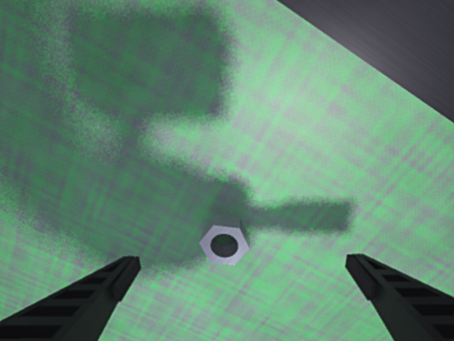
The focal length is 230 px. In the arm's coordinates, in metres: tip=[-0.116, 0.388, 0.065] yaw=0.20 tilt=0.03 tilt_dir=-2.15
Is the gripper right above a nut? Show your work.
Nut: at (221, 249)
Spot straight below the gripper: (242, 216)
Gap right in the image: about -0.013 m
Gap up in the image: about -0.020 m
Image right, in the arm's axes = (cos(yaw), sin(yaw)) = (cos(0.20), sin(0.20)) = (0.980, 0.199)
Image up, in the arm's axes = (-sin(yaw), cos(yaw)) = (-0.199, 0.980)
Move = gap right * image right + gap up * image up = -0.013 * (0.980, 0.199) + (-0.020) * (-0.199, 0.980) = (-0.009, -0.022) m
Target = tip + move = (-0.116, 0.388) + (-0.009, -0.022) = (-0.125, 0.366) m
Distance to move = sqrt((-0.009)^2 + (-0.022)^2) = 0.024 m
Lined up (within 0.02 m)? 0.024 >= 0.02, so no
